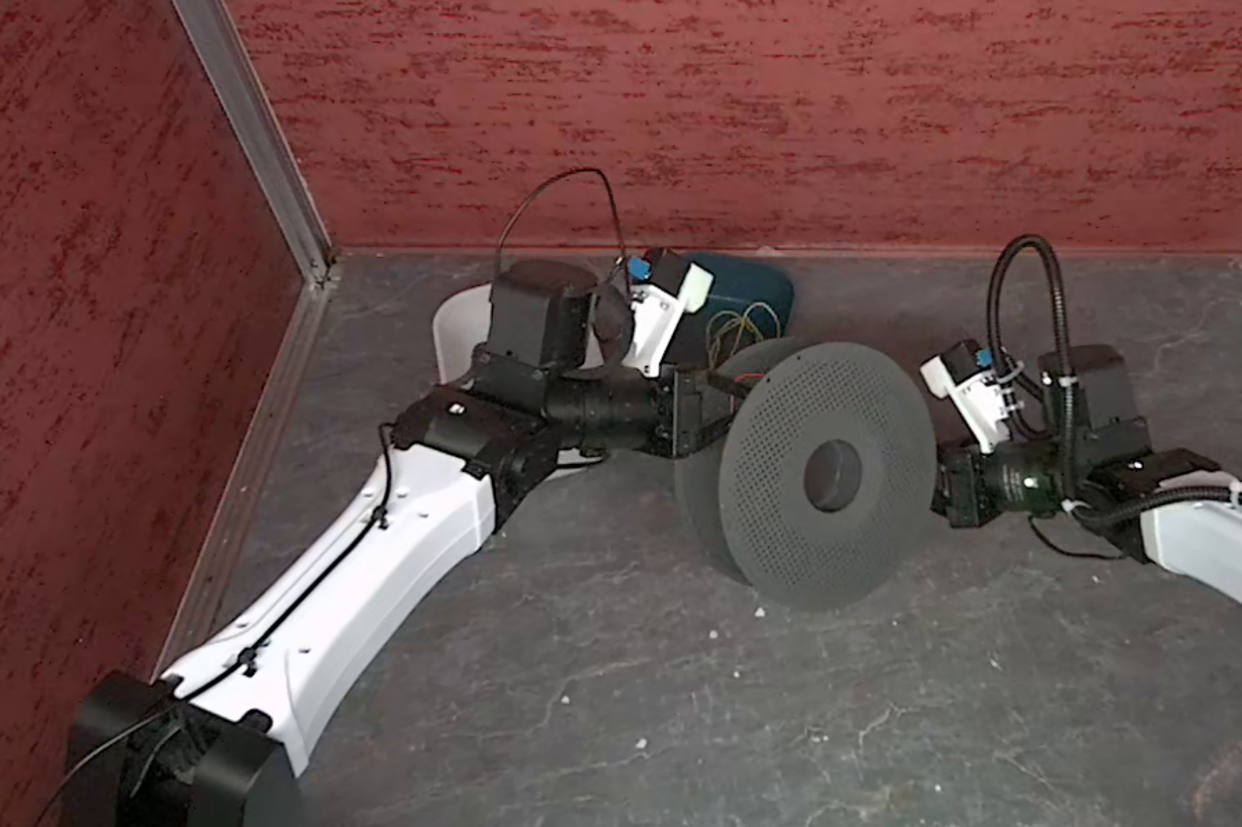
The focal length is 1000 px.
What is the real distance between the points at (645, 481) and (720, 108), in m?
0.414
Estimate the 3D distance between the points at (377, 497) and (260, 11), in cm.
70.8
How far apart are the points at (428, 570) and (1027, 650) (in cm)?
59.8
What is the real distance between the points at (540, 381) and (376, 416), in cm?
54.8
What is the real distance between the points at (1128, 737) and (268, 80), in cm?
108.7
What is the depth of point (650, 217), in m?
1.240
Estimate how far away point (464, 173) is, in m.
1.180
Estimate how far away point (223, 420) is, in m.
1.078
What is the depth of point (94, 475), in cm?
86.3
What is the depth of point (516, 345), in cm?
62.5
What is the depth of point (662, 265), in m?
0.717
